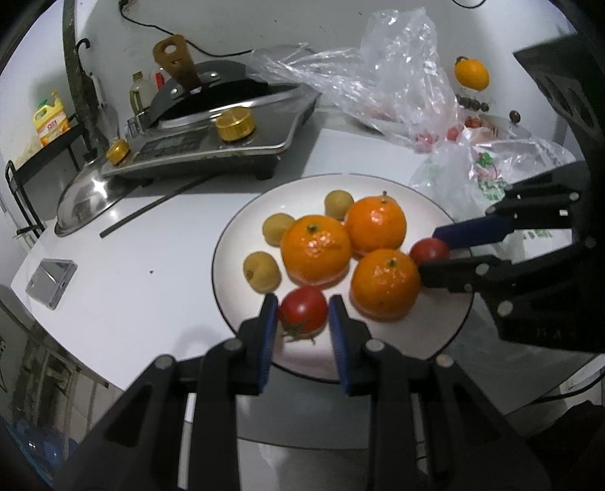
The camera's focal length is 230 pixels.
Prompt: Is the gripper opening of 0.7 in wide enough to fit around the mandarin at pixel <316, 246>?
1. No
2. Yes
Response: 1

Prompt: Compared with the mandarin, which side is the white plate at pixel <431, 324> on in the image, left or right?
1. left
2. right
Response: 2

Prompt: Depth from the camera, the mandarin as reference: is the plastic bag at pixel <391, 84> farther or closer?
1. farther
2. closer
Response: 1

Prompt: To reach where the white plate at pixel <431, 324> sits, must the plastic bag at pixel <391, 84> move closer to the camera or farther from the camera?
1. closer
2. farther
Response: 1

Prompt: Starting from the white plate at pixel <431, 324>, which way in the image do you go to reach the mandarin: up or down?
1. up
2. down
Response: 1

